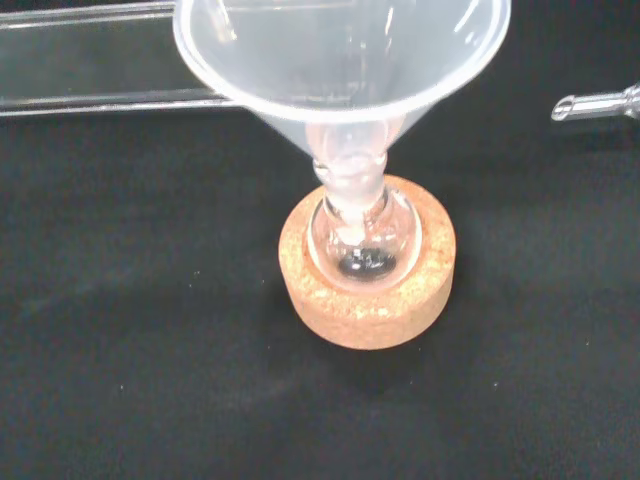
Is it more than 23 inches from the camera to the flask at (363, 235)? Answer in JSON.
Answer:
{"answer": false}
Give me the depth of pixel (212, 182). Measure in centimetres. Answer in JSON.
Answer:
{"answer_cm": 34.1}
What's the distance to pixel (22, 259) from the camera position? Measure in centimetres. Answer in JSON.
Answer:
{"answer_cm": 32.4}
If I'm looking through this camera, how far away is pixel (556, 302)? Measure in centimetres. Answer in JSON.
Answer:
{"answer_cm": 27.8}
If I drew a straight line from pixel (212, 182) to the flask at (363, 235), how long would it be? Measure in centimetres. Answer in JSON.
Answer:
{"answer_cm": 12.4}
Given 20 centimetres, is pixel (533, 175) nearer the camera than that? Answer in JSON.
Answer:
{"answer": false}
